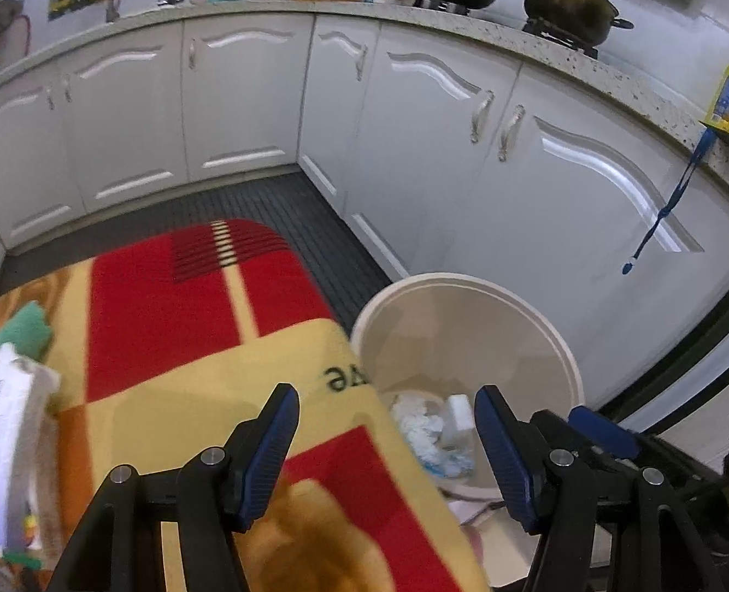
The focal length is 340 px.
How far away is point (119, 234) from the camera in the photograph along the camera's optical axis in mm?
996

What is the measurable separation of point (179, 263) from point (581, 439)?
312 millimetres

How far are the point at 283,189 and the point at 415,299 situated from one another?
1.06 m

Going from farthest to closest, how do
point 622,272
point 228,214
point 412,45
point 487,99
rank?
point 228,214, point 412,45, point 487,99, point 622,272

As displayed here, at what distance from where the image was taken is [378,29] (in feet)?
2.16

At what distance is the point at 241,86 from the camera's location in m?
0.98

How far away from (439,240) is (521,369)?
0.38 m

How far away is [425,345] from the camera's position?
476mm

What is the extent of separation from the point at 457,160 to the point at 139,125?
1.07m

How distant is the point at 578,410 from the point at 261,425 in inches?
8.18

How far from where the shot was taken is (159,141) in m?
0.97

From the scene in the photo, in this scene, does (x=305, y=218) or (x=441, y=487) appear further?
(x=305, y=218)

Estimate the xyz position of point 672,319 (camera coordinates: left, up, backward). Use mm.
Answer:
(-416, -27, -313)

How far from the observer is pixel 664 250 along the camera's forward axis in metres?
0.31

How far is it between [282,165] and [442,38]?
95.8 cm

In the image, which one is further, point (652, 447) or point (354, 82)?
point (354, 82)

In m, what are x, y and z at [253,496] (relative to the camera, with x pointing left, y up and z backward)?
(0.028, -0.049, -0.069)

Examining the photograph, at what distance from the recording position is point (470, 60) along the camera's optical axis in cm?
48.3

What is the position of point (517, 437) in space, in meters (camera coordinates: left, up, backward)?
(-0.042, -0.039, -0.080)

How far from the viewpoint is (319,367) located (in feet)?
0.70

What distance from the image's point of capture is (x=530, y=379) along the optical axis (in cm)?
39.8

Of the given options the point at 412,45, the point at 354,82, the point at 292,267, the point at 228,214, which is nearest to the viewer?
the point at 292,267

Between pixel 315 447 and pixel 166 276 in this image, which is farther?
pixel 166 276
